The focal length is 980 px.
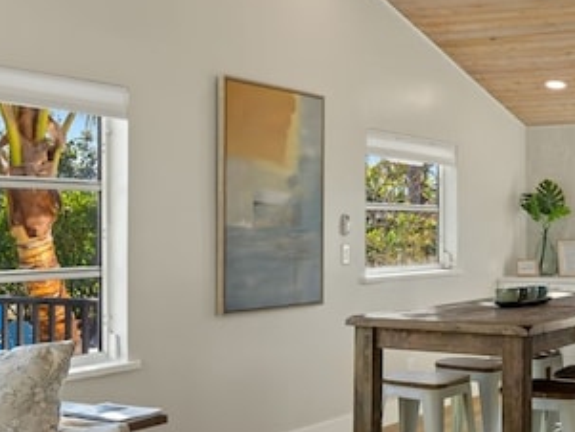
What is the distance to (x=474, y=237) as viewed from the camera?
24.3 ft

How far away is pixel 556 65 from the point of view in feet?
22.3

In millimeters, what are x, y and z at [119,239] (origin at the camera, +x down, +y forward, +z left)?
(108, 4496, 747)

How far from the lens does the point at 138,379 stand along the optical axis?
4.51 m

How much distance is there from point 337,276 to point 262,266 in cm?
78

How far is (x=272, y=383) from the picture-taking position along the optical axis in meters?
5.33

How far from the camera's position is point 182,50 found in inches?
188

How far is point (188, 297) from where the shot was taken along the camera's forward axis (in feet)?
15.8

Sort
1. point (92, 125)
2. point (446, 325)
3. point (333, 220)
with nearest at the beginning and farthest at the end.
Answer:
point (446, 325) < point (92, 125) < point (333, 220)

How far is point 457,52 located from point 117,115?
324 cm

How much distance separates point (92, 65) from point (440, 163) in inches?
129

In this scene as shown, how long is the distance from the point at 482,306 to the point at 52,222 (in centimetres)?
195

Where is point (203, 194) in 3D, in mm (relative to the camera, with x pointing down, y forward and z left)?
(-107, 4883, 407)

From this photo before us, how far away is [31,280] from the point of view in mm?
4221

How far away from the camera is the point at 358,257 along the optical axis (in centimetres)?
607

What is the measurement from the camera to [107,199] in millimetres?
4511

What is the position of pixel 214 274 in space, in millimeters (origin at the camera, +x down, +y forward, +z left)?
(291, 4946, 357)

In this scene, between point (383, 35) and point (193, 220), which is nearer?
point (193, 220)

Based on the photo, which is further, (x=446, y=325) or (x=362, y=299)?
(x=362, y=299)

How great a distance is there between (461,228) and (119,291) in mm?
3403

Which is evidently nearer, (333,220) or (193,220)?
(193,220)

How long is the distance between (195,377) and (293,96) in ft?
5.37

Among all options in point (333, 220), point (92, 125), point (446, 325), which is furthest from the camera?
point (333, 220)
